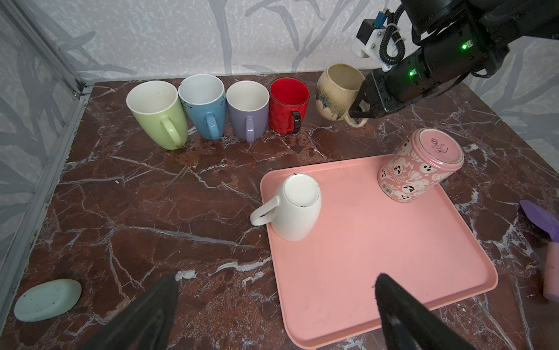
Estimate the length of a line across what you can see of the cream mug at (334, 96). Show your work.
True span: about 8.4 cm
Opposite edges: (314, 97), (356, 95)
Span in pixels = sqrt((356 - 314)^2 + (97 - 95)^2) = 42 px
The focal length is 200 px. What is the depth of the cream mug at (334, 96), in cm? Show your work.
Distance from the camera = focal length * true span / span in pixels = 200 * 8.4 / 42 = 40.0 cm
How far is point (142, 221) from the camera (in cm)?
33.5
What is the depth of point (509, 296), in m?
0.33
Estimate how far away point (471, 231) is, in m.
0.39
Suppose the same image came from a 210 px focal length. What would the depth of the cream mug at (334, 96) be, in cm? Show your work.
Distance from the camera = focal length * true span / span in pixels = 210 * 8.4 / 42 = 42.0 cm
